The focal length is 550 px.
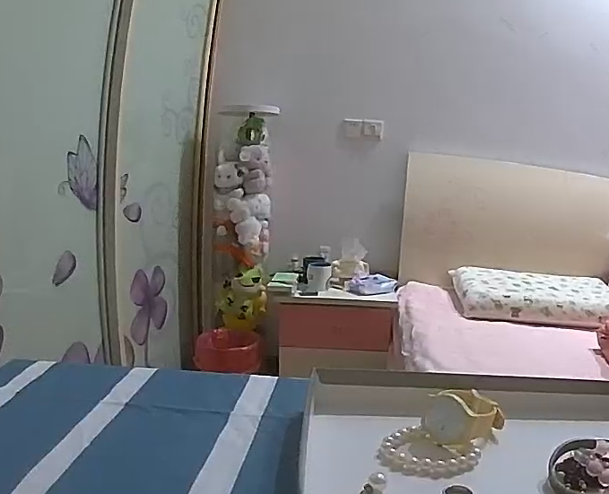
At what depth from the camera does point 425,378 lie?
0.462 metres

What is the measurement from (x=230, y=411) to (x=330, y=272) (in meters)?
1.722

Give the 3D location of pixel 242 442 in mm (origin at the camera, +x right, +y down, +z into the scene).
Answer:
(-51, 146, 403)

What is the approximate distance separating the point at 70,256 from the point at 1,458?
1111mm

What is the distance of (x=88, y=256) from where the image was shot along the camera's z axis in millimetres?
1500

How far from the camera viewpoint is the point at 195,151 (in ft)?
7.604

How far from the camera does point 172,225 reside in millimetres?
2137

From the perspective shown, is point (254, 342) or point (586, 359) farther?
point (254, 342)

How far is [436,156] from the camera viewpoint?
2251mm

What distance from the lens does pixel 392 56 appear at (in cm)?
227.6

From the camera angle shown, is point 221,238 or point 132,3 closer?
point 132,3

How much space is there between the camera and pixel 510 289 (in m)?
1.928

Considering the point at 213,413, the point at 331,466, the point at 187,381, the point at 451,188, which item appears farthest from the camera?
the point at 451,188

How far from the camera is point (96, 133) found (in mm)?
1495

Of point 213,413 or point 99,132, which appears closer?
point 213,413

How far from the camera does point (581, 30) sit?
2152 millimetres

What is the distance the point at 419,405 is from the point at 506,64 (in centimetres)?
214.4

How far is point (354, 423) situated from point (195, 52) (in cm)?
204.7

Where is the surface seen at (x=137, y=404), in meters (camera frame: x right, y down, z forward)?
(-0.155, 0.132, 0.468)

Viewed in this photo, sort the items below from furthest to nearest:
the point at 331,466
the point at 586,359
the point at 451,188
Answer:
1. the point at 451,188
2. the point at 586,359
3. the point at 331,466

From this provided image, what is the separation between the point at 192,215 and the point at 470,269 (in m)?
1.192

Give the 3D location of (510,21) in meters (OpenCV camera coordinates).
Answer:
(0.832, -1.044, 2.194)

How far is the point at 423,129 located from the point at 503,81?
1.361ft
